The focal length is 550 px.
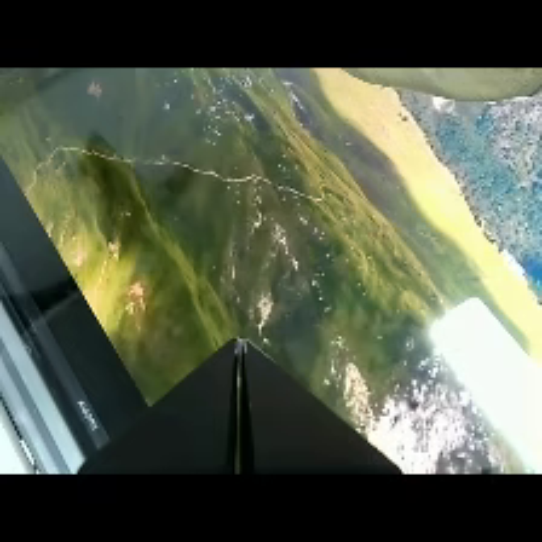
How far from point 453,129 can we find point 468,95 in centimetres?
4.0

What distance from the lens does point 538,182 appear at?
1.633 feet

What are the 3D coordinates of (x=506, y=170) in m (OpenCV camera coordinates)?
(0.245, -0.117, 0.502)

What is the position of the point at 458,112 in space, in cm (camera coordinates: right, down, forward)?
(20.9, -17.5, 52.0)

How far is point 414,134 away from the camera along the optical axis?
511 millimetres

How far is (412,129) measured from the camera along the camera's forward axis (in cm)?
51.2

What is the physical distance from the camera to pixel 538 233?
48.5 centimetres

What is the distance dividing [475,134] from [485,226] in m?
0.093

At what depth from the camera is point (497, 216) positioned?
1.598 ft

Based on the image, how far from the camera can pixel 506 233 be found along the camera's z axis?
0.482 meters

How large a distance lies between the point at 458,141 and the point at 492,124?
3.8cm

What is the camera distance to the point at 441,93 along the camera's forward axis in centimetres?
52.3

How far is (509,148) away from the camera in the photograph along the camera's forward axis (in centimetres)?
50.9

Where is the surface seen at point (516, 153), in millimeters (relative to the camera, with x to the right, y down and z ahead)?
(256, -133, 507)

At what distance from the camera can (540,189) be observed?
49.6cm
